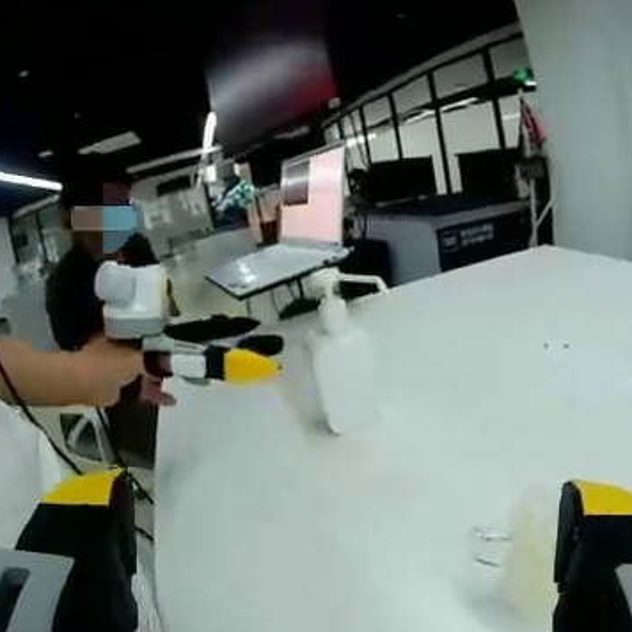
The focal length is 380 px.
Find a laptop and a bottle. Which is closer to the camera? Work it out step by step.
Laptop: pixel (309, 244), depth: about 90.4 cm
Bottle: pixel (341, 345), depth: about 41.2 cm
Depths: 41.2 < 90.4
Closer to the camera: bottle
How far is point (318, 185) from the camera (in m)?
0.85
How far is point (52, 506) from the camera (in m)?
0.07
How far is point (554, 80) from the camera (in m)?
2.04
